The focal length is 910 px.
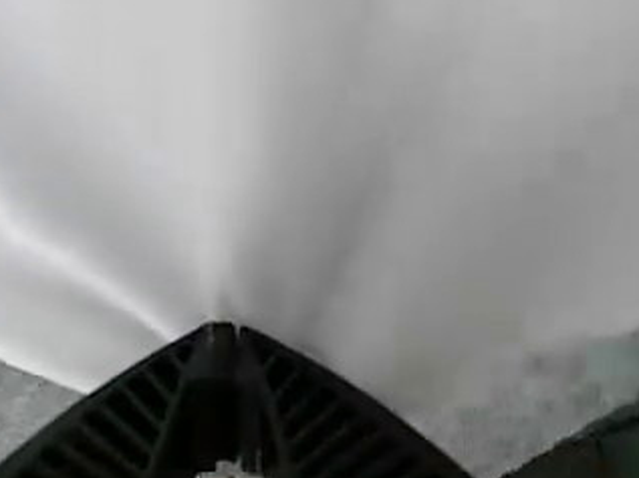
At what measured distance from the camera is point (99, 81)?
0.135 m

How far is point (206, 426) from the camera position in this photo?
0.390 ft

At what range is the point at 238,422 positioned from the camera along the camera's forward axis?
12.1cm

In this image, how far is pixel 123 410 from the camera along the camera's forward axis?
0.112m
